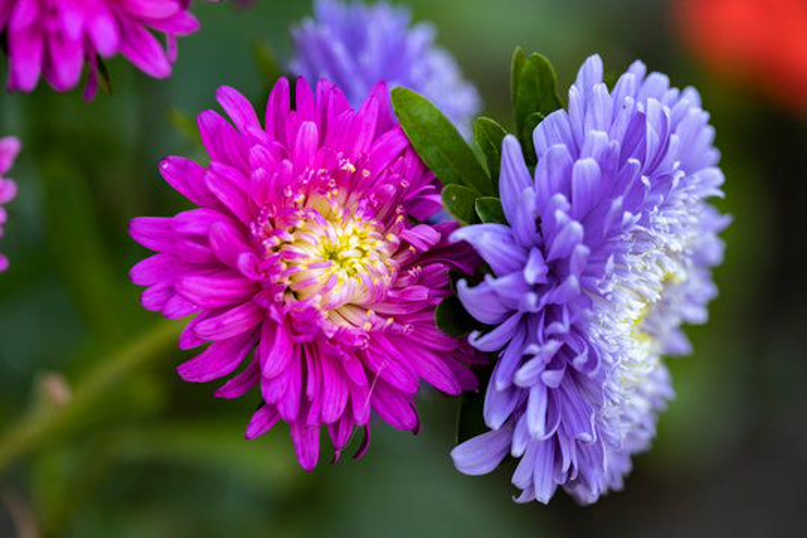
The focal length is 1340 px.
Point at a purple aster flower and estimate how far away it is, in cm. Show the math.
Location: (595, 280)
Opposite edges: (541, 499), (644, 69)
Span in the image = √((644 − 541)² + (499 − 69)²) = 442 px
Physical span ≈ 6.5 cm
Depth = focal length × physical span / span in the image = 1340 × 6.5 / 442 = 19.7 cm
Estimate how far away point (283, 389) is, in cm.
18.9
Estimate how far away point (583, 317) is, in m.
0.20
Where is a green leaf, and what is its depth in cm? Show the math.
Location: (532, 91)
Opposite edges: (528, 163), (535, 53)
Span in the image = √((535 − 528)² + (163 − 53)²) = 110 px
Physical span ≈ 1.7 cm
Depth = focal length × physical span / span in the image = 1340 × 1.7 / 110 = 20.7 cm
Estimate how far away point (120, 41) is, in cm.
19.2
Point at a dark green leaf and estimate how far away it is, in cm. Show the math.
Location: (438, 142)
Opposite edges: (393, 90), (483, 192)
Span in the image = √((483 − 393)² + (192 − 90)²) = 136 px
Physical span ≈ 2.0 cm
Depth = focal length × physical span / span in the image = 1340 × 2.0 / 136 = 19.7 cm
